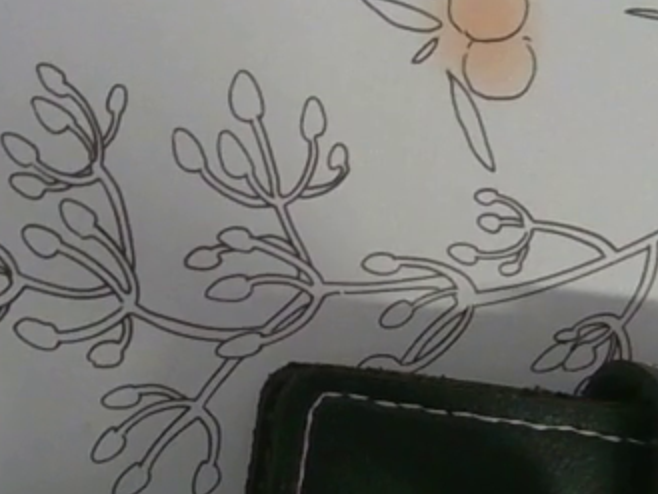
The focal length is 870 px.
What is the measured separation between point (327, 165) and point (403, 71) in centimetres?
1.5

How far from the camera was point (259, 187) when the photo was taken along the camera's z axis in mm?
106

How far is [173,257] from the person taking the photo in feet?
0.34

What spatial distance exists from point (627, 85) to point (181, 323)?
0.211 feet

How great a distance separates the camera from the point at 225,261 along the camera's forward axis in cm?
10.6

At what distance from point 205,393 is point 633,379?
5.2 cm

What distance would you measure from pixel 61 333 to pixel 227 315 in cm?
2.0

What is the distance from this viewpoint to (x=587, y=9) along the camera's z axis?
11.2 cm

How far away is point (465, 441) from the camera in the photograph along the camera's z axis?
0.318ft

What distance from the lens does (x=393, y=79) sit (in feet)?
0.35

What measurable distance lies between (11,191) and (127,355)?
0.02m

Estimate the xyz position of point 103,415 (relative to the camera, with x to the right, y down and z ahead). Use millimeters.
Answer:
(-28, 21, 105)

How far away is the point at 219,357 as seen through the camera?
10.7cm

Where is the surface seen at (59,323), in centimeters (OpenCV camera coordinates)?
(-3.3, 0.9, 10.2)

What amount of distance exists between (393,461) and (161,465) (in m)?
0.03

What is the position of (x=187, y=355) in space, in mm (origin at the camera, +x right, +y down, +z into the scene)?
(-18, 13, 106)

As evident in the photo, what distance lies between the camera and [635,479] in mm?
100

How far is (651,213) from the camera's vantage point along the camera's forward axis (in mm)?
117
